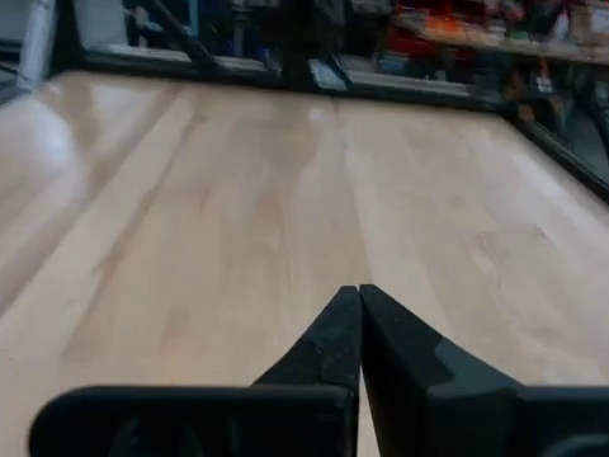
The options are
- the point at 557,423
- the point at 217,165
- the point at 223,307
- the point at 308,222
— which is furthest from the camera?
the point at 217,165

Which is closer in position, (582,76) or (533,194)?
(533,194)

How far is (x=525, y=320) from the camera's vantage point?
0.287 m

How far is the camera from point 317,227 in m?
0.355

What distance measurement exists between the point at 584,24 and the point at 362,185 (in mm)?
3439

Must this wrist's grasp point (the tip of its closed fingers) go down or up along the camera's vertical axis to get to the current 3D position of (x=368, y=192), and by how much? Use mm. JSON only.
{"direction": "up", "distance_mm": 56}

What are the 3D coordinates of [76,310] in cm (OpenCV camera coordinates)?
(-13.7, 4.9, 25.0)

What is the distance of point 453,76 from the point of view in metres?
2.690

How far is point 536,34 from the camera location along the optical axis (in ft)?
9.629

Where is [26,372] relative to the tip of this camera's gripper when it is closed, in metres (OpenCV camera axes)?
(-0.156, 0.055, 0.104)

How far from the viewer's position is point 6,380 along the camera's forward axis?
0.208 meters

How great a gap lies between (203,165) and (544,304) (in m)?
0.332

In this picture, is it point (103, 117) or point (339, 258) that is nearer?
point (339, 258)

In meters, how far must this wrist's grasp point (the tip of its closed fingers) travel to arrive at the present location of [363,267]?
0.211

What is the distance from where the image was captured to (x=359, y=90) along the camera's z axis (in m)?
0.675

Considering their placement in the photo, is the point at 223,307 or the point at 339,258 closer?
the point at 223,307

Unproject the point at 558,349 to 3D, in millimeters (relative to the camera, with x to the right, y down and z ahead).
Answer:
(169, 81, 267)

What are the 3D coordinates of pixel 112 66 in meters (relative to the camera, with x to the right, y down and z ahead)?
(-0.296, -0.249, 0.640)

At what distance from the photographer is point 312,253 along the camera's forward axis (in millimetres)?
324

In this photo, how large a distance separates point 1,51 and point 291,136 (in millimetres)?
466

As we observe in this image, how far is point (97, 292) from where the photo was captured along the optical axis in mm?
264

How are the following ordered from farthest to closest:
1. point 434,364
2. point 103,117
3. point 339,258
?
1. point 103,117
2. point 339,258
3. point 434,364

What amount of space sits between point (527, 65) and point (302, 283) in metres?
3.186

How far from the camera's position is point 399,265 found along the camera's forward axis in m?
0.324

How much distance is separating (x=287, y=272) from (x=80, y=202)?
0.614ft

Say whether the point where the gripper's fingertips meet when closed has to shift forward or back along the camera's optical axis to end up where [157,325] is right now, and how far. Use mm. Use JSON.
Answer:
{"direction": "forward", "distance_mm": 139}

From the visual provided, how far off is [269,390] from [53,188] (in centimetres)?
39.1
